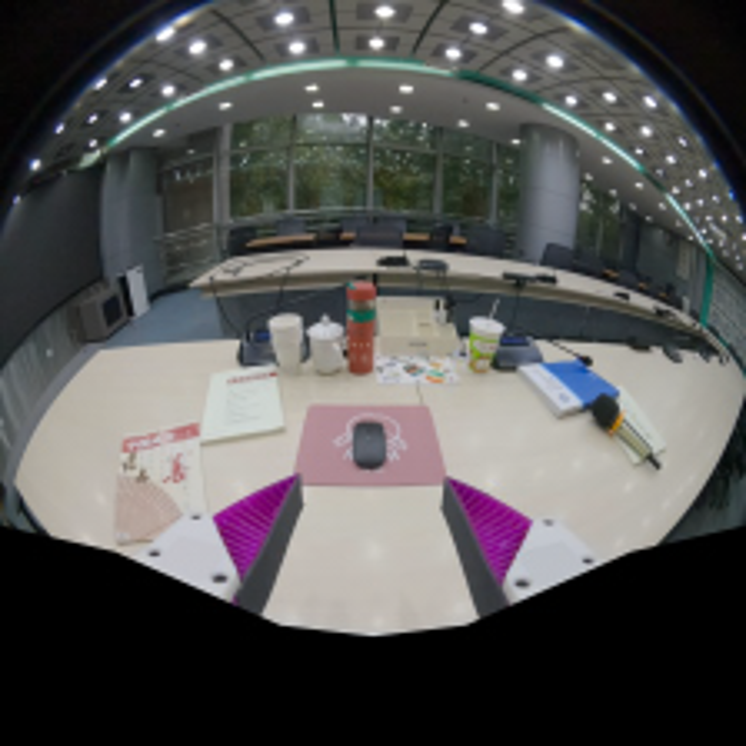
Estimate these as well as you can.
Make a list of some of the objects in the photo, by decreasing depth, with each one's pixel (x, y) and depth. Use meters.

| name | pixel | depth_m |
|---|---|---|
| sticker sheet | [434, 371] | 0.753 |
| green and white drink cup | [484, 334] | 0.677 |
| white teapot | [324, 338] | 0.669 |
| blue book | [571, 384] | 0.663 |
| white cup | [288, 331] | 0.646 |
| red bottle | [361, 298] | 0.637 |
| white paper booklet | [238, 401] | 0.608 |
| pink mouse pad | [324, 441] | 0.534 |
| black computer mouse | [368, 437] | 0.524 |

